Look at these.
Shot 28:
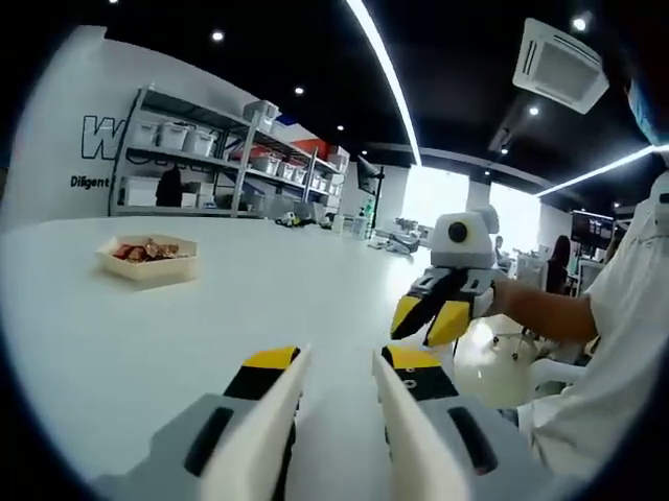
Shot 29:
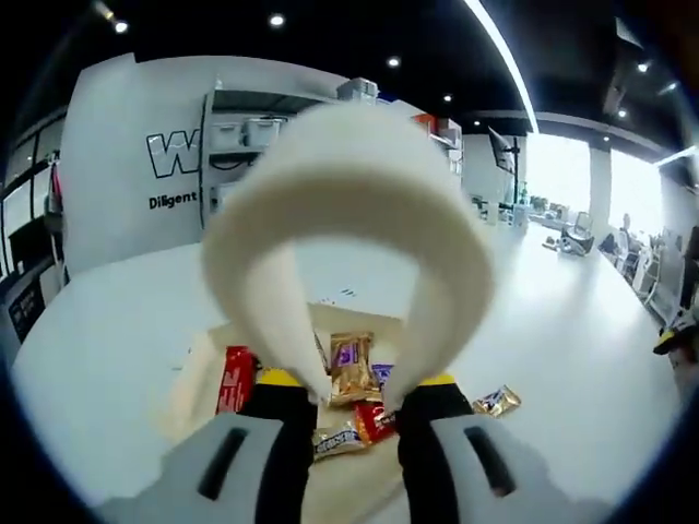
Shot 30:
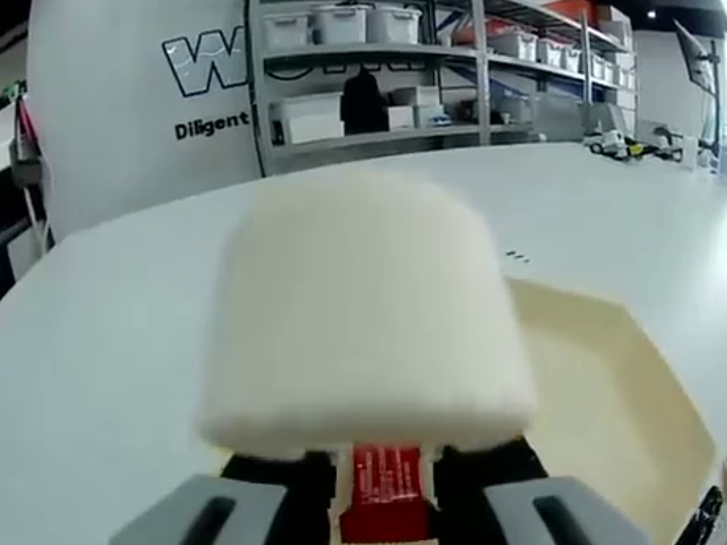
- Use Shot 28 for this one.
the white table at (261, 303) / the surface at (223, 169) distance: 2841 mm
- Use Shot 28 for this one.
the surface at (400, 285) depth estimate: 500 mm
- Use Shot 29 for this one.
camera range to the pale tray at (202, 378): 139 mm
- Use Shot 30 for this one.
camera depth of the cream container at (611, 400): 123 mm
